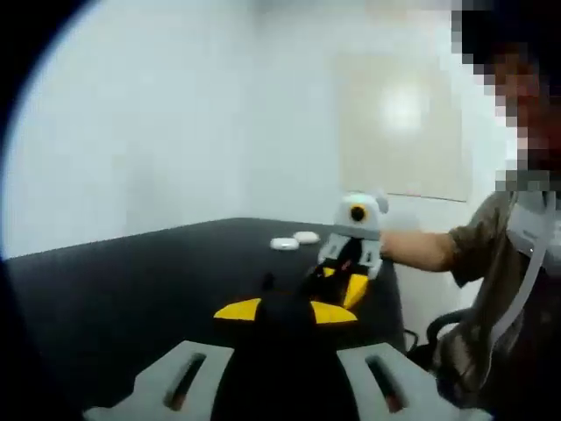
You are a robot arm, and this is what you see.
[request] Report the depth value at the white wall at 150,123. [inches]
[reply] 17.9
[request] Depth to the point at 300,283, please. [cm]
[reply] 25.5
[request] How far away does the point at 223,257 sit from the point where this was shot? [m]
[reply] 0.348
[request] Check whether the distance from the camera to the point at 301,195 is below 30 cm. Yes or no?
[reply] no
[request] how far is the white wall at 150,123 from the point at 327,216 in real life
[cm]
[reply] 80.4
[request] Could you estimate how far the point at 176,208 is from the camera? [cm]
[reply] 62.3
